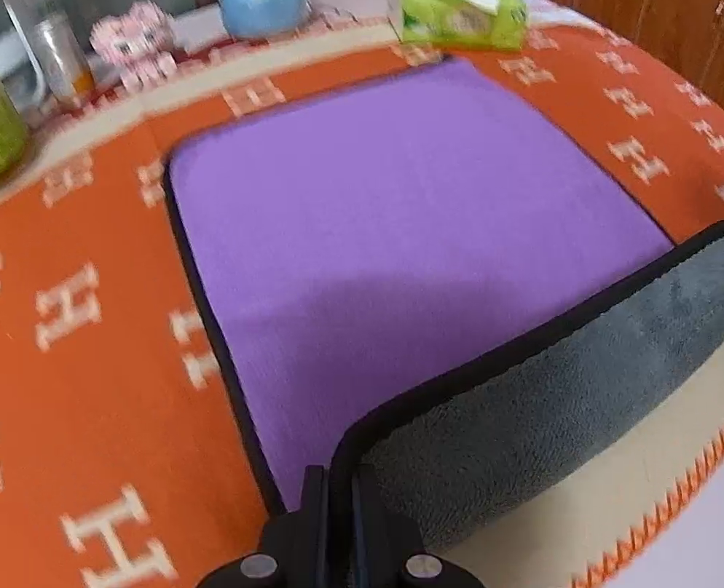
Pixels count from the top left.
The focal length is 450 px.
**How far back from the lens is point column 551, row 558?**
It's 15.4 centimetres away.

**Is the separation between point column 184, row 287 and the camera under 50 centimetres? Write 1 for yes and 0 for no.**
1

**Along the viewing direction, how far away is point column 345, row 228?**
Its depth is about 25.5 centimetres.

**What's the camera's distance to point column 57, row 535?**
I'd estimate 15.5 centimetres.

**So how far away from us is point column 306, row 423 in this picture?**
About 18.7 centimetres.

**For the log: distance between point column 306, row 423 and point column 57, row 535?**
Roughly 13.8 centimetres in a straight line.

